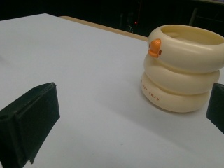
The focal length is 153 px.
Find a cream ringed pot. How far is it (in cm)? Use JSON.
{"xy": [185, 66], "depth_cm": 16.9}
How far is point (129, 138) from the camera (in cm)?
17.6
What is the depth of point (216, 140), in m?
0.183
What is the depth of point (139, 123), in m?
0.196
